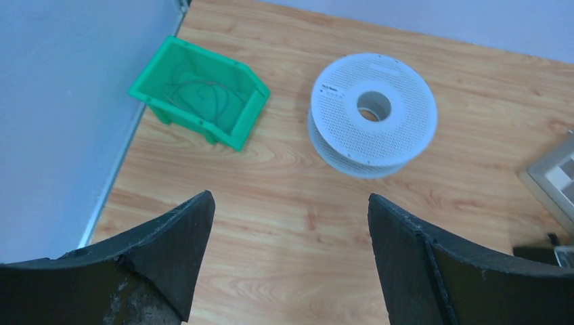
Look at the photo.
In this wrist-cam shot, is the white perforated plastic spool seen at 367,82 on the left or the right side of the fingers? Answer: Right
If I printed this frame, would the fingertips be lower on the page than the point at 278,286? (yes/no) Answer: No
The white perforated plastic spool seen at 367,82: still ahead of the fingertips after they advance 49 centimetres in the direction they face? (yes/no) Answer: No
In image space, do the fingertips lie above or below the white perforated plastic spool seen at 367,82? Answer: Below
